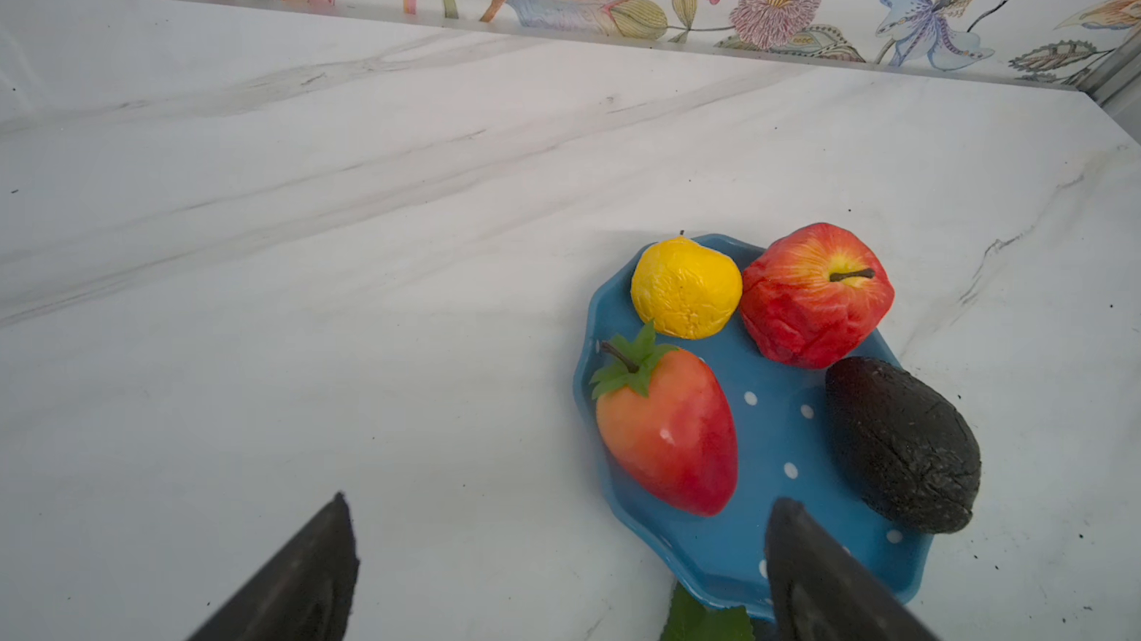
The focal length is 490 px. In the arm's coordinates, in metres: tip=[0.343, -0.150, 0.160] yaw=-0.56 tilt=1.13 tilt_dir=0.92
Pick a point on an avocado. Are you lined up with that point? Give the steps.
Avocado: at (902, 436)
Where the gripper would land if lowered vertically: (502, 598)
Gap right in the picture: about 0.169 m
Gap up in the picture: about 0.053 m
Picture right, in the arm's axes = (cos(yaw), sin(yaw)) = (cos(-0.56), sin(-0.56)) = (0.847, -0.531)
Picture up, in the arm's axes = (-sin(yaw), cos(yaw)) = (0.531, 0.847)
Move = gap right * picture right + gap up * picture up = 0.169 * (0.847, -0.531) + 0.053 * (0.531, 0.847) = (0.171, -0.045) m
New position = tip + move = (0.343, -0.150) + (0.171, -0.045) = (0.514, -0.195) m
Length of the move = sqrt(0.171^2 + (-0.045)^2) = 0.177 m
Lined up (within 0.02 m)? 0.177 >= 0.02, so no
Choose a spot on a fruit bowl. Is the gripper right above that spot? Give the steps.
Fruit bowl: at (712, 548)
Where the gripper would land if lowered vertically: (502, 598)
Gap right in the picture: about 0.095 m
Gap up in the picture: about 0.017 m
Picture right, in the arm's axes = (cos(yaw), sin(yaw)) = (cos(-0.56), sin(-0.56)) = (0.847, -0.531)
Picture up, in the arm's axes = (-sin(yaw), cos(yaw)) = (0.531, 0.847)
Move = gap right * picture right + gap up * picture up = 0.095 * (0.847, -0.531) + 0.017 * (0.531, 0.847) = (0.089, -0.036) m
New position = tip + move = (0.343, -0.150) + (0.089, -0.036) = (0.432, -0.186) m
Length of the move = sqrt(0.089^2 + (-0.036)^2) = 0.096 m
Lined up (within 0.02 m)? 0.096 >= 0.02, so no
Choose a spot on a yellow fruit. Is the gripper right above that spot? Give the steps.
Yellow fruit: at (688, 284)
Where the gripper would land if lowered vertically: (502, 598)
Gap right in the picture: about 0.081 m
Gap up in the picture: about 0.119 m
Picture right, in the arm's axes = (cos(yaw), sin(yaw)) = (cos(-0.56), sin(-0.56)) = (0.847, -0.531)
Picture up, in the arm's axes = (-sin(yaw), cos(yaw)) = (0.531, 0.847)
Move = gap right * picture right + gap up * picture up = 0.081 * (0.847, -0.531) + 0.119 * (0.531, 0.847) = (0.132, 0.058) m
New position = tip + move = (0.343, -0.150) + (0.132, 0.058) = (0.475, -0.092) m
Length of the move = sqrt(0.132^2 + 0.058^2) = 0.144 m
Lined up (within 0.02 m)? 0.144 >= 0.02, so no
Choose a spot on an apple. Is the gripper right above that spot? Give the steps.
Apple: at (819, 293)
Where the gripper would land if lowered vertically: (502, 598)
Gap right in the picture: about 0.142 m
Gap up in the picture: about 0.113 m
Picture right, in the arm's axes = (cos(yaw), sin(yaw)) = (cos(-0.56), sin(-0.56)) = (0.847, -0.531)
Picture up, in the arm's axes = (-sin(yaw), cos(yaw)) = (0.531, 0.847)
Move = gap right * picture right + gap up * picture up = 0.142 * (0.847, -0.531) + 0.113 * (0.531, 0.847) = (0.180, 0.020) m
New position = tip + move = (0.343, -0.150) + (0.180, 0.020) = (0.523, -0.130) m
Length of the move = sqrt(0.180^2 + 0.020^2) = 0.181 m
Lined up (within 0.02 m)? 0.181 >= 0.02, so no
